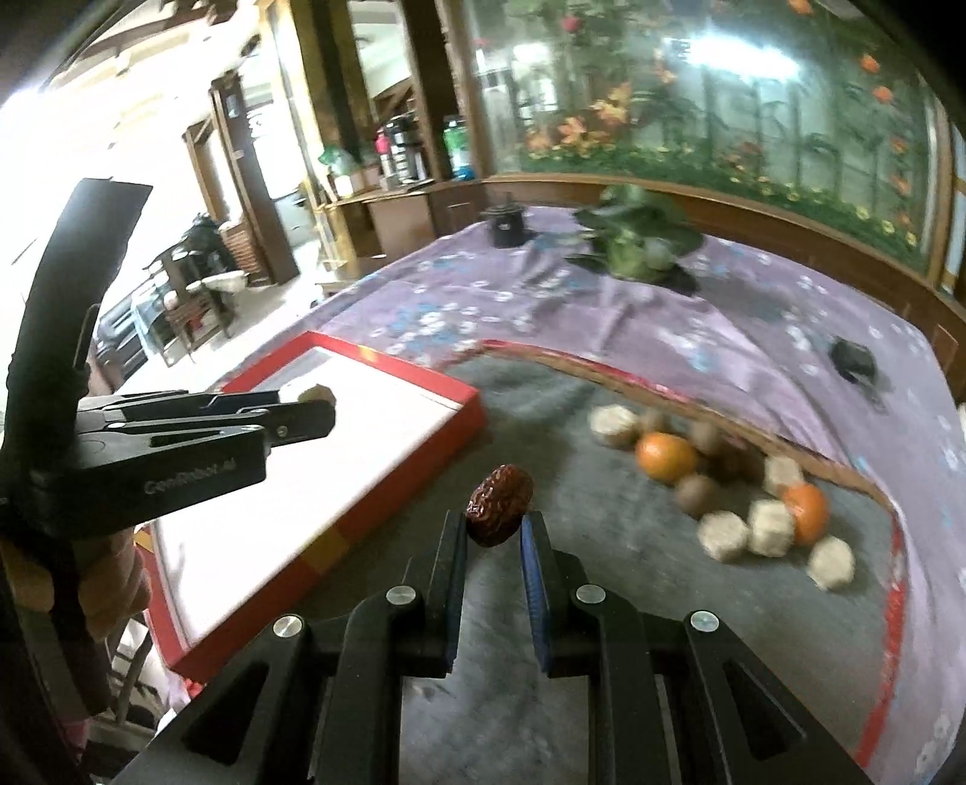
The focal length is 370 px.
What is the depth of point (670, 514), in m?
0.191
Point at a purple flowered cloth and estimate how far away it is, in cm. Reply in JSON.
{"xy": [742, 347], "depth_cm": 26.5}
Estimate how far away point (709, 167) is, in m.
0.839
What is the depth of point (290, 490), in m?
0.235
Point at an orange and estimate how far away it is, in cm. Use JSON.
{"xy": [665, 456], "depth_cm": 18.9}
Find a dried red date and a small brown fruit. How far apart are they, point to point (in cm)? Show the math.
Dried red date: at (498, 505), depth ≈ 12.6 cm
Small brown fruit: at (695, 494), depth ≈ 17.6 cm
Gap across the image ≈ 10.9 cm
Depth gap = 17.6 - 12.6 = 5.0 cm
Distance = sqrt(gap across the image^2 + depth gap^2) = sqrt(10.9^2 + 5.0^2) = 12.0 cm
